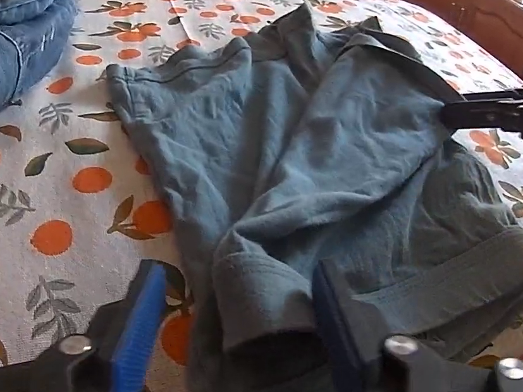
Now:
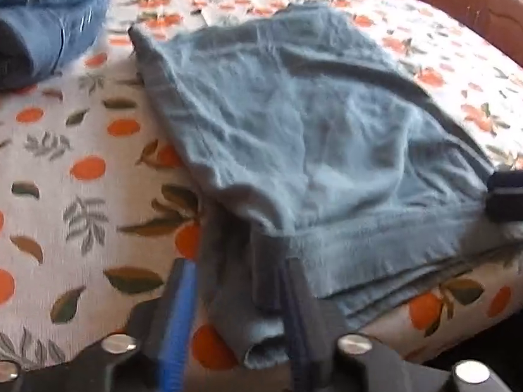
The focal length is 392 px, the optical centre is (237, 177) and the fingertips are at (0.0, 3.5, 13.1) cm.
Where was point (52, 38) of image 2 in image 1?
[7, 65]
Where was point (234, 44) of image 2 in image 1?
[217, 72]
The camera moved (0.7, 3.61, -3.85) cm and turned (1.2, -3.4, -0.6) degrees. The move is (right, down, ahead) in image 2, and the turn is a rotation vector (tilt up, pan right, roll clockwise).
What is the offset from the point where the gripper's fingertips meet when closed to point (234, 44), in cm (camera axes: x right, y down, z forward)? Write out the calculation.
In image 1: (217, 72)
Lens distortion: too large to triangulate
Depth ≈ 31.2 cm
Right of the camera ≈ -0.3 cm
Down from the camera ≈ -11.0 cm
Offset = (right, down, depth) − fingertips = (-0.3, -11.0, 31.2) − (0.0, 3.5, 13.1) = (-0.3, -14.5, 18.1) cm
If I closed now, would that point be between the fingertips? no
